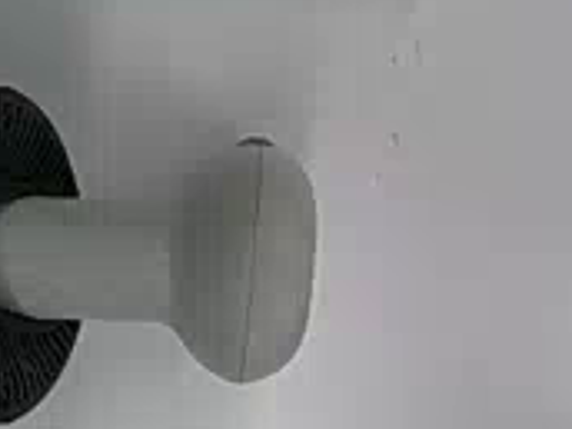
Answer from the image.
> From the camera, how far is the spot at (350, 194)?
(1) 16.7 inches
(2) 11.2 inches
(2)
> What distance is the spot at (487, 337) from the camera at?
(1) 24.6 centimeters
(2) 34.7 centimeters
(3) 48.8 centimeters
(2)
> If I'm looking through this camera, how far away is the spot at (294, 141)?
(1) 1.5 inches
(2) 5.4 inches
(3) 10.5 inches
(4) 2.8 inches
(3)
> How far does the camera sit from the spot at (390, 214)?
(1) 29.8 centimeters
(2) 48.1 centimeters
(1)
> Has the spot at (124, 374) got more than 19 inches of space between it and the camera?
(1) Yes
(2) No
(2)
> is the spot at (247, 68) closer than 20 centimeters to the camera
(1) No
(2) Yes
(1)
